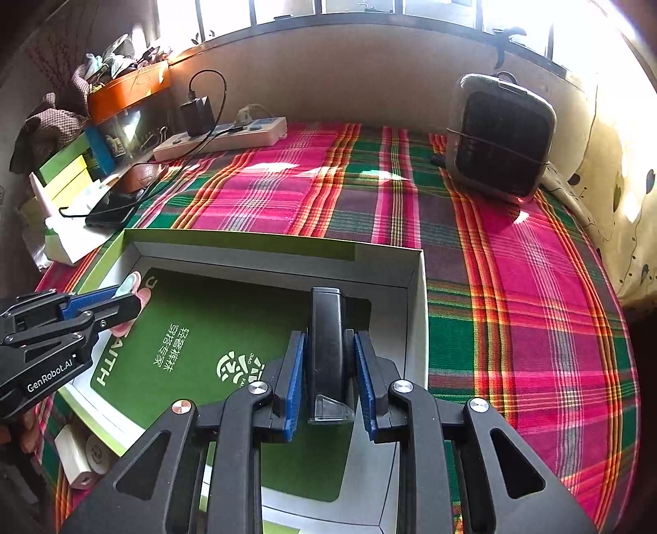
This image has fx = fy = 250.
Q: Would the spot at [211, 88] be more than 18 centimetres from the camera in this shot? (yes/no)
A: Yes.
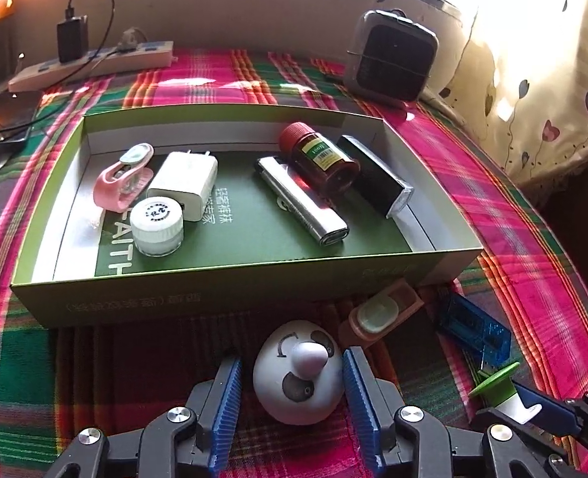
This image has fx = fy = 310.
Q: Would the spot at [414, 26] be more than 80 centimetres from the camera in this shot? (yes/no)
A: No.
